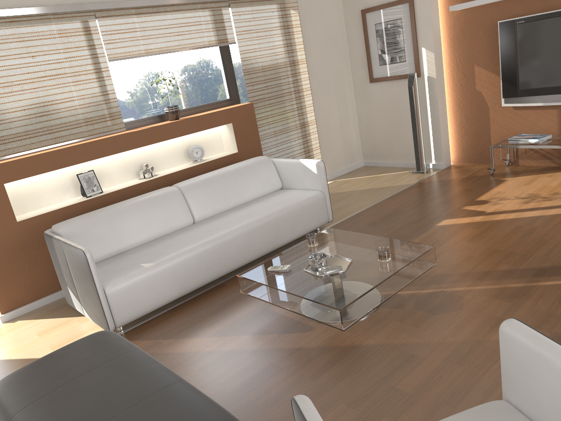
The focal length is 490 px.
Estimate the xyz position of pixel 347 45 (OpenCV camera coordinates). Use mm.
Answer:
(865, -2140, 6314)

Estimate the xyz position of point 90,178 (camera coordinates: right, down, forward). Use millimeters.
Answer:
(-1694, -280, 4323)

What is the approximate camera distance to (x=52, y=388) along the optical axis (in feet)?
7.17

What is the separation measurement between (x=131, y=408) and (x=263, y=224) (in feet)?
7.20

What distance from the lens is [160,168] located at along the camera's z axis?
4.91 m

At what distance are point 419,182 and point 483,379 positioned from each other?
3489mm

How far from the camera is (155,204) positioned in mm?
4022

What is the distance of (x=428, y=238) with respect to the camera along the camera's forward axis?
3920 millimetres

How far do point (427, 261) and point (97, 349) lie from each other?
1.95m

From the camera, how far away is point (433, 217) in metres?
4.35

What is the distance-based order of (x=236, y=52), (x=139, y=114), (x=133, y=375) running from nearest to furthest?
1. (x=133, y=375)
2. (x=139, y=114)
3. (x=236, y=52)

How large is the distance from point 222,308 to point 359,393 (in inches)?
53.5

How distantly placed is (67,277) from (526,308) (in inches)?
120

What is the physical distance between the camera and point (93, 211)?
12.7ft

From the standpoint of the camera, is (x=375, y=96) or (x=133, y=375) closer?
(x=133, y=375)

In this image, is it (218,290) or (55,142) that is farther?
(55,142)

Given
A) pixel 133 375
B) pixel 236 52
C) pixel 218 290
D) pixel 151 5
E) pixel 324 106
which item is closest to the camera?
pixel 133 375

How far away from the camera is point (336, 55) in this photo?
6.21 m

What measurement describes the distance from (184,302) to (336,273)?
50.7 inches

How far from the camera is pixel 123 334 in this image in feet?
10.9

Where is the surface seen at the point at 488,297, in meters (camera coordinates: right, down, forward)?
(1.25, 0.52, 2.92)

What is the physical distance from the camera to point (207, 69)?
5.26 m

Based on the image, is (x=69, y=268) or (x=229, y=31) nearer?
(x=69, y=268)
